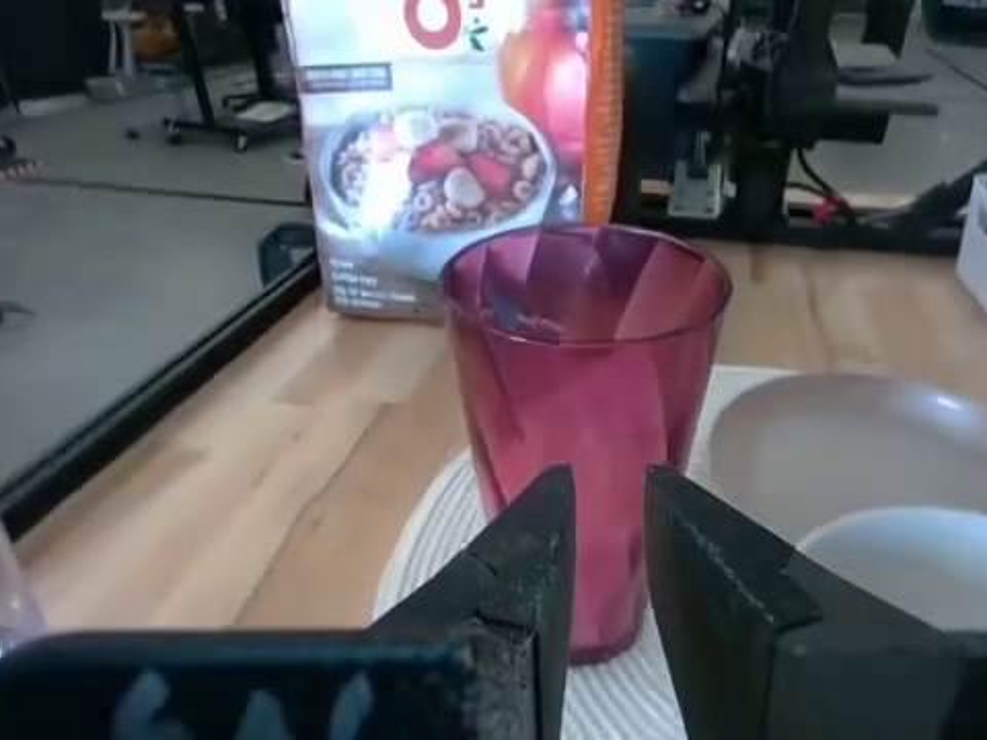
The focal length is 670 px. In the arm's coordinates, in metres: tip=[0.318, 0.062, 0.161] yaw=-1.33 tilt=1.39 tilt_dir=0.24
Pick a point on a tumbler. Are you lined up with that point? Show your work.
Tumbler: pixel (585, 412)
Going straight down, the gripper lands: below the picture
Error right in the picture ≈ 0.000 m
Error up in the picture ≈ 0.070 m
Picture right, in the arm's axes = (cos(yaw), sin(yaw)) = (cos(-1.33), sin(-1.33)) = (0.238, -0.971)
Picture up, in the arm's axes = (-sin(yaw), cos(yaw)) = (0.971, 0.238)
Move = error right × picture right + error up × picture up = 0.000 × (0.238, -0.971) + 0.070 × (0.971, 0.238) = (0.068, 0.017) m
Goal = tip + move = (0.318, 0.062) + (0.068, 0.017) = (0.386, 0.079) m
Length of the move = √(0.068² + 0.017²) = 0.070 m
Lined up (within 0.02 m)? 0.070 ≥ 0.02, so no
